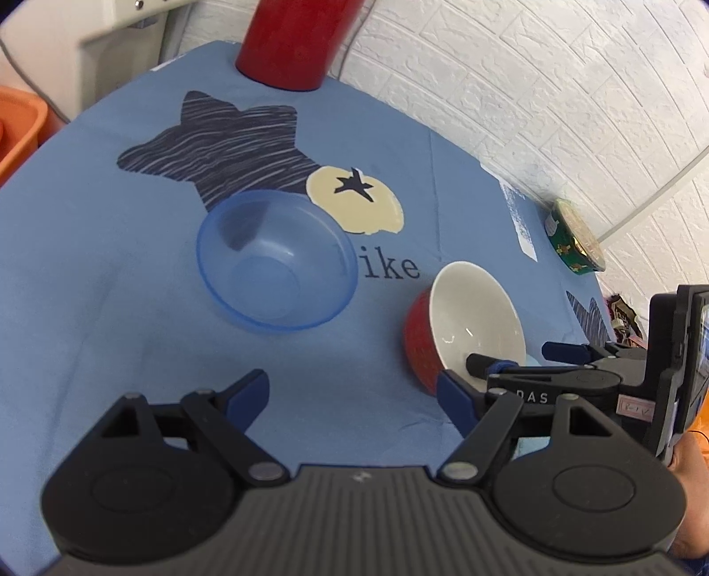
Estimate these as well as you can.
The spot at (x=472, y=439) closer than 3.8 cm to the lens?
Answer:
Nope.
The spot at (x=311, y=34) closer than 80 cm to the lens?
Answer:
Yep.
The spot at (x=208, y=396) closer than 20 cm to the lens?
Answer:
Yep.
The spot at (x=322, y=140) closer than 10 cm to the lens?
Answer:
Nope.
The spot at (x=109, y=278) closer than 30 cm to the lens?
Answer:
Yep.
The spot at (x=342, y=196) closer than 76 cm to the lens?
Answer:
Yep.
